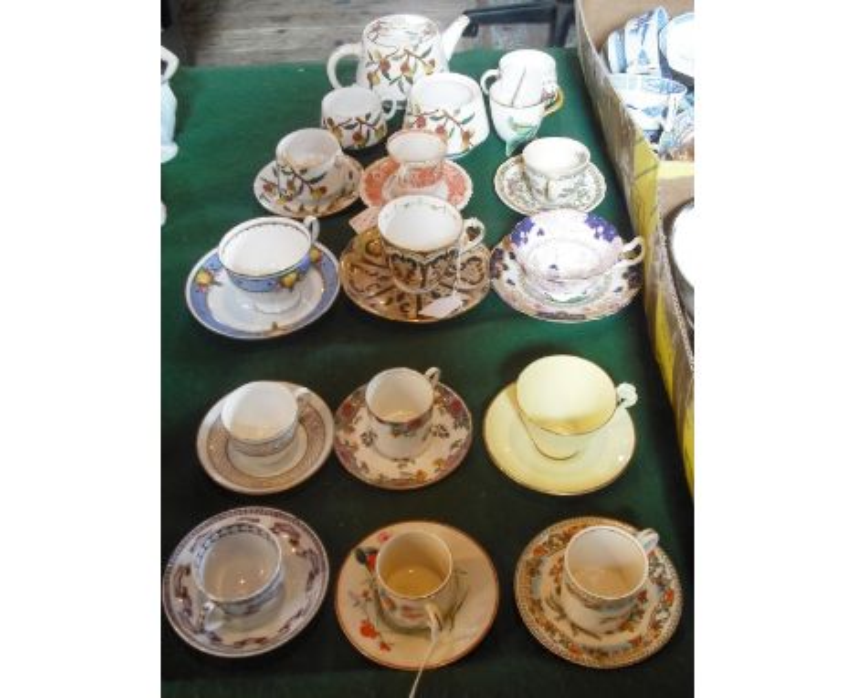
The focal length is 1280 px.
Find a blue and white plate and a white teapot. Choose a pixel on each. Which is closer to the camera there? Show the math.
Blue and white plate: at (243, 315), depth ≈ 114.8 cm
White teapot: at (399, 53), depth ≈ 130.8 cm
Comparison: 114.8 < 130.8
Closer to the camera: blue and white plate
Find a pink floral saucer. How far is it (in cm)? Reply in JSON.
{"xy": [417, 644], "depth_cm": 93.6}
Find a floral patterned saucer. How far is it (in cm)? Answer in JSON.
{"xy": [581, 640], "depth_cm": 93.4}
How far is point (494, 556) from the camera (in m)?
0.98
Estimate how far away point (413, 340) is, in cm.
113.1
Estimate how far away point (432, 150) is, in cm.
123.5
